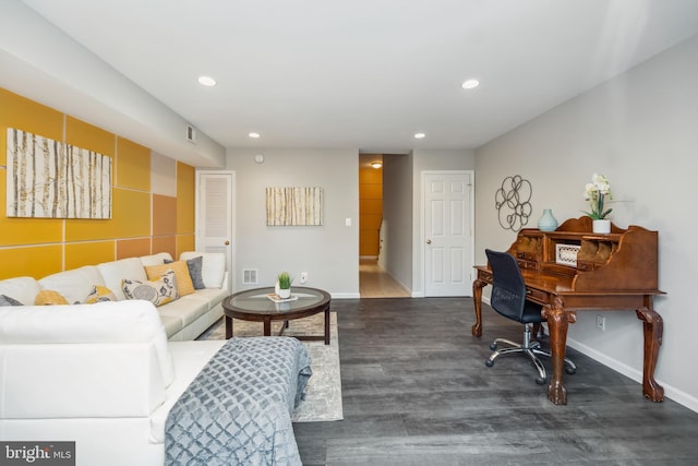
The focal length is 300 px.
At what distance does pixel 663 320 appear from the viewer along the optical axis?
220 centimetres

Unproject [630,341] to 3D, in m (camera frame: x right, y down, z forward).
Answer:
(2.29, 0.88, 2.45)

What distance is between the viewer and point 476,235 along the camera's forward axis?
16.5 ft

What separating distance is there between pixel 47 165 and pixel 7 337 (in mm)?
1821

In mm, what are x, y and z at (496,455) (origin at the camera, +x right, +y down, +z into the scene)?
(792, 1192, 1617)

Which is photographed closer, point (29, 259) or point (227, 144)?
point (29, 259)

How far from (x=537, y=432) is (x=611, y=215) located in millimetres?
1963

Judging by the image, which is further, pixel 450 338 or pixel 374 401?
pixel 450 338

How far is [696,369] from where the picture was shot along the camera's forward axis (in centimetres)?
201

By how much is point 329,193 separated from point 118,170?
2.79 metres

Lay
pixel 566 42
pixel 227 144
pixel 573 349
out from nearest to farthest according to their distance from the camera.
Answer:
pixel 566 42 < pixel 573 349 < pixel 227 144

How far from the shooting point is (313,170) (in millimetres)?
4977

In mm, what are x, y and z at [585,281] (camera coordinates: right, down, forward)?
(1676, 341, 2143)

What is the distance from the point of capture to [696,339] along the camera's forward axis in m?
2.01

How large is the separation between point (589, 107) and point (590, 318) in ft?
6.47

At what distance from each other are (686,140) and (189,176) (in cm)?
550

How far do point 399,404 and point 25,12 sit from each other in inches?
130

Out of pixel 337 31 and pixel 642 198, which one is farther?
pixel 642 198

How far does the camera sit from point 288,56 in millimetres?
2246

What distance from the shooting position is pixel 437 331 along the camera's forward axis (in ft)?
11.4

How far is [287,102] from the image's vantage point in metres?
3.06

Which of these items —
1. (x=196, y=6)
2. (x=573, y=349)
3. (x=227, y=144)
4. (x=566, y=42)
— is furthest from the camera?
(x=227, y=144)

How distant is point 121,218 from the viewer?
10.7 feet
